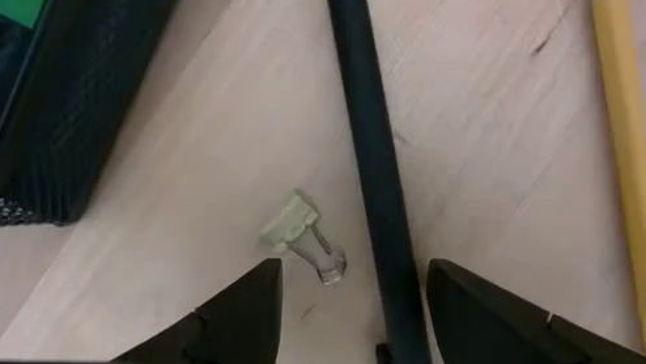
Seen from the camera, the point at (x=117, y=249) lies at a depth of 12 centimeters.
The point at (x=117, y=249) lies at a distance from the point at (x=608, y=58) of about 14 centimeters.
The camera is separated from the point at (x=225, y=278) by 11 centimeters.
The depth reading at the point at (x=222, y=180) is 11 centimeters.
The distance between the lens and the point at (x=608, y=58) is 11 centimeters.
